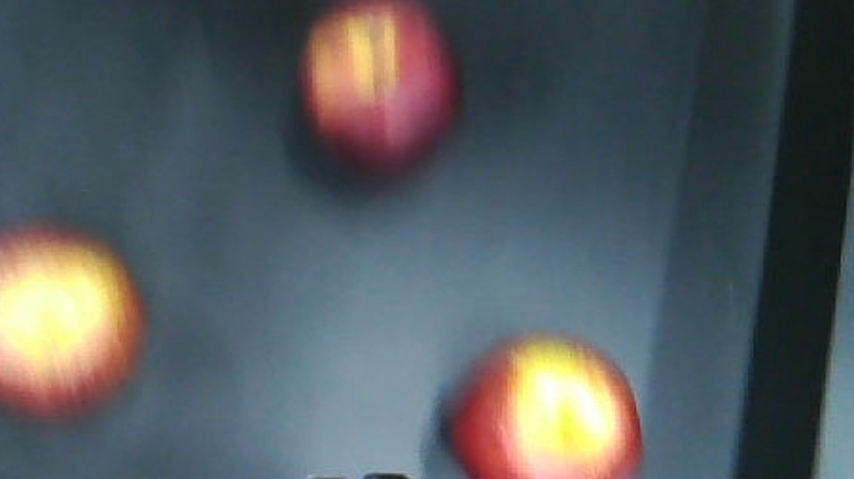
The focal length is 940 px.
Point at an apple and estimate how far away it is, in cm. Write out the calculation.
Position in the image: (546, 419)
Edges: (457, 454), (633, 396)
Size in the image = sqrt((633 - 457)^2 + (454 - 396)^2) = 185 px
Physical size: about 7.5 cm
Distance from the camera = focal length * physical size / size in the image = 940 * 7.5 / 185 = 38.1 cm
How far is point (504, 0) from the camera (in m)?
0.49
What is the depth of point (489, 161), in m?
0.47
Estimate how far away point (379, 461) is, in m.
0.43
